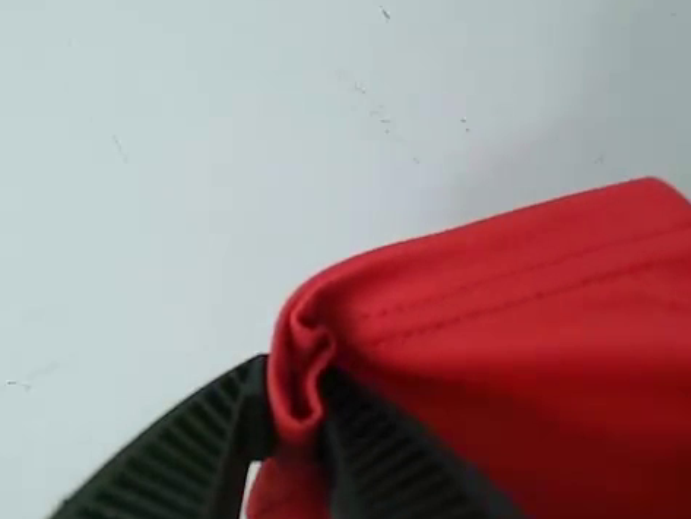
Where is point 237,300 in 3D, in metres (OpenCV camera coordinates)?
(-0.049, 0.019, 0.298)

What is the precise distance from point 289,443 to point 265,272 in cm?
17.8

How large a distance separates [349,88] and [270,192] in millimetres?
54

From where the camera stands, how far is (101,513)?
3.46 inches

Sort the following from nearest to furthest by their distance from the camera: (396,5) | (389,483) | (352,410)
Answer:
1. (389,483)
2. (352,410)
3. (396,5)

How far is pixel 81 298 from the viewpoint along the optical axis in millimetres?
293

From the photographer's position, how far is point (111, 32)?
0.854 feet

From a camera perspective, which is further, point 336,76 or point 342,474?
point 336,76

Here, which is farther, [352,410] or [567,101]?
[567,101]

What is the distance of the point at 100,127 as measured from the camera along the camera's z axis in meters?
0.270

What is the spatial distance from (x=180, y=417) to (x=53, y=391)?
0.773 feet

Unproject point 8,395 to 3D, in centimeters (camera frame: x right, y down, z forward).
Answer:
(-16.1, 6.5, 31.0)

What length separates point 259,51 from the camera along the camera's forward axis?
0.262m

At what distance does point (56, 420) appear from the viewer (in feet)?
1.050

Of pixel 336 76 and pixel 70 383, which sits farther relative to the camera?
pixel 70 383

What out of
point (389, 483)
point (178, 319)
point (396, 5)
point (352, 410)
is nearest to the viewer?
point (389, 483)

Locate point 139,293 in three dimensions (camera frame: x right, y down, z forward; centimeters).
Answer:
(-9.3, 1.5, 29.5)

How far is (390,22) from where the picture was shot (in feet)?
0.852

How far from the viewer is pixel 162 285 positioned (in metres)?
0.294

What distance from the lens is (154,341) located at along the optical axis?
1.002 feet

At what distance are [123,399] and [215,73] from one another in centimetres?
16.0

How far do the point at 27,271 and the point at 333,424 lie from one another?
0.221 metres

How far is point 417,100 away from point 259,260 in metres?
0.097
